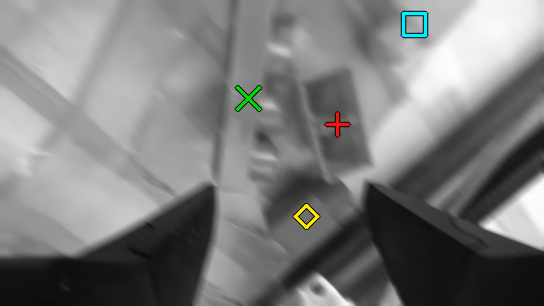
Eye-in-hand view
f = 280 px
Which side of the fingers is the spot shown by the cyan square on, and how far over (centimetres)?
The lateral move that lines the hand up with the spot shown by the cyan square is 7.4cm right.
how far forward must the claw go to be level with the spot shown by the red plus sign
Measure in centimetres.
To be level with the spot shown by the red plus sign, the gripper must still advance 6.0cm.
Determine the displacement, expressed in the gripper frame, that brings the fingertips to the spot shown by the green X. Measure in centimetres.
Using the gripper's own axes, the move from the fingertips to the spot shown by the green X is 2.3cm left, 3.0cm up and 5.8cm forward.
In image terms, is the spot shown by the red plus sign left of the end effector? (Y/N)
N
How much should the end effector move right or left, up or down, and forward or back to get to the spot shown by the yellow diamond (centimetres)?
The displacement from the fingertips to the spot shown by the yellow diamond in the end-effector frame is 1.3cm right, 4.7cm down and 5.9cm forward.
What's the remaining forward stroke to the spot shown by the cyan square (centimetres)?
Counting only the direction the gripper points, the spot shown by the cyan square is ahead of the jaw tips by 8.2cm.
